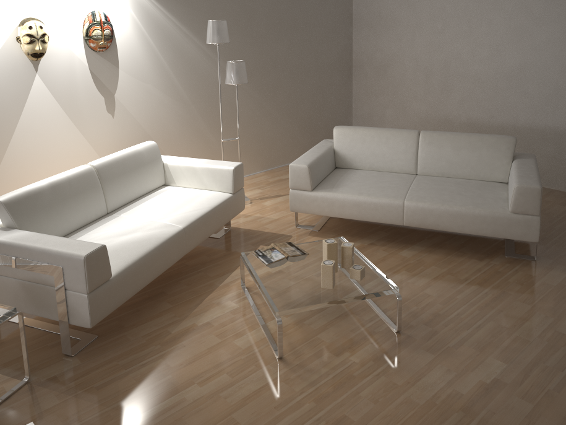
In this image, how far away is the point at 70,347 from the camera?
2.93 m

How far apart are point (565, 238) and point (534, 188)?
2.91 feet

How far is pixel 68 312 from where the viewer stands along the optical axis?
2867 mm

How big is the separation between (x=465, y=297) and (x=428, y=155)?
4.40 ft

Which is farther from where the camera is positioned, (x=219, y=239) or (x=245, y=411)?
(x=219, y=239)

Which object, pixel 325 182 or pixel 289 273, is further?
pixel 325 182

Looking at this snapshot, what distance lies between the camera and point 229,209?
409 centimetres

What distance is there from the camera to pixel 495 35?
5.18m

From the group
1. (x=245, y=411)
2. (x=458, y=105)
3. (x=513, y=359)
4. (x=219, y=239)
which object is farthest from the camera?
(x=458, y=105)

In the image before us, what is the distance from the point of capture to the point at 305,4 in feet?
19.0

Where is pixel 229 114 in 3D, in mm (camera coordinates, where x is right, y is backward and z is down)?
(-545, -5459, -988)

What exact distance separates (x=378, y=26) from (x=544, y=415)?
4719 mm

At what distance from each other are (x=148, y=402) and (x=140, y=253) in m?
0.85

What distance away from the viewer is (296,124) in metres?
6.15

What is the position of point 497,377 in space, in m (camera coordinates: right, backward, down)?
(1.01, -2.75, 0.77)

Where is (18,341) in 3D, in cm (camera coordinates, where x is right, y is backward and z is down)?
(-143, -310, 69)

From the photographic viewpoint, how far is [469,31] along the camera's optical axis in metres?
5.35

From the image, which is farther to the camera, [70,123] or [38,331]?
[70,123]

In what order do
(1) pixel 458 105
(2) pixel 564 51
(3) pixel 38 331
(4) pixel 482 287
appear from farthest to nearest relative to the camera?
(1) pixel 458 105
(2) pixel 564 51
(4) pixel 482 287
(3) pixel 38 331

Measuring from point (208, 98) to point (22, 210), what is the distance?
2.50 m

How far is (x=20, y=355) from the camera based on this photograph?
2.98 meters

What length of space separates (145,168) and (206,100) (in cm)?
139

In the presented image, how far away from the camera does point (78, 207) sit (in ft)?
11.4
